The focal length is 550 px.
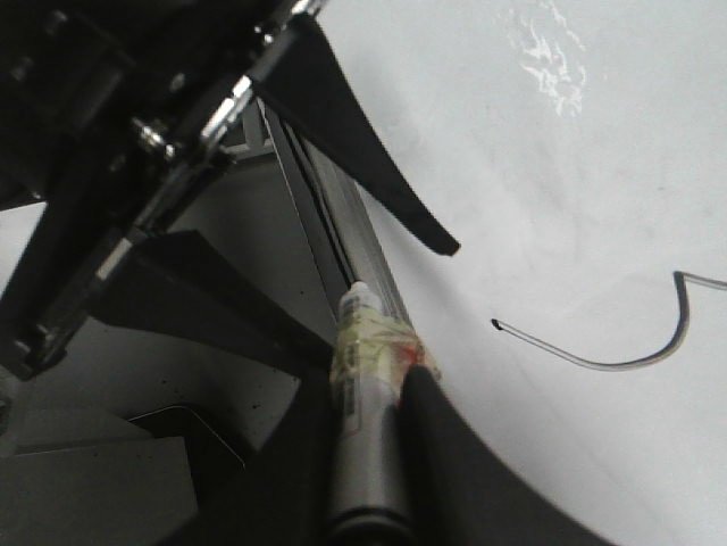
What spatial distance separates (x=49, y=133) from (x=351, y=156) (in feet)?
0.245

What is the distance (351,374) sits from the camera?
0.114 metres

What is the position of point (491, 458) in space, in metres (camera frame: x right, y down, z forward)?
(0.018, 0.028, 0.079)

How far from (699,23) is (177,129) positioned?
190 millimetres

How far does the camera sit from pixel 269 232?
1296mm

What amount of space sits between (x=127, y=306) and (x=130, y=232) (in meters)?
0.020

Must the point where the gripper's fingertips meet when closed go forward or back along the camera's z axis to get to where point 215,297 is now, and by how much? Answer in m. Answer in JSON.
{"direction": "forward", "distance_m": 0.027}

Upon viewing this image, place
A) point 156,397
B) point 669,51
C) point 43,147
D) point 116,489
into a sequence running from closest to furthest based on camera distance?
1. point 43,147
2. point 669,51
3. point 116,489
4. point 156,397

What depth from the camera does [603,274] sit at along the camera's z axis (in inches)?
8.70

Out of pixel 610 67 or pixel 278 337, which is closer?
pixel 278 337

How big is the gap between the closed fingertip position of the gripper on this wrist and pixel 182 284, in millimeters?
59

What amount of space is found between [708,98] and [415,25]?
14.7 centimetres

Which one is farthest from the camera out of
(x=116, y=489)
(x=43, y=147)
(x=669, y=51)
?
(x=116, y=489)

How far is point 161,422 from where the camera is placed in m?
1.052

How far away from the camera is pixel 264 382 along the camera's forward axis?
117.6 centimetres

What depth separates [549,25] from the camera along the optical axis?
244 millimetres

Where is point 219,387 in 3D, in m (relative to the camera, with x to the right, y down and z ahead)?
(-0.312, 0.265, 1.174)

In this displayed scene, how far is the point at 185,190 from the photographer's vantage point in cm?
16.4

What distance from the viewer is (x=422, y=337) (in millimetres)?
271

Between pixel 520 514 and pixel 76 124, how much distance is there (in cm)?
12.0

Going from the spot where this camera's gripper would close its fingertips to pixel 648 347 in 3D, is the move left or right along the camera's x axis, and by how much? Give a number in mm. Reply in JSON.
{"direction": "right", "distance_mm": 104}

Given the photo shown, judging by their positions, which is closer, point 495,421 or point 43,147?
point 43,147

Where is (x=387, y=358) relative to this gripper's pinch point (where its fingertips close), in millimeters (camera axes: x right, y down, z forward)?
(4, -10, 7)

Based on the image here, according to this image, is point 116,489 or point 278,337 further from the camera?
point 116,489

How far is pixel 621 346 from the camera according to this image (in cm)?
21.5

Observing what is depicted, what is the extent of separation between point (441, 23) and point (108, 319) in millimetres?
218

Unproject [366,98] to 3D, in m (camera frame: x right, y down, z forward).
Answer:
(-0.001, -0.090, 0.309)
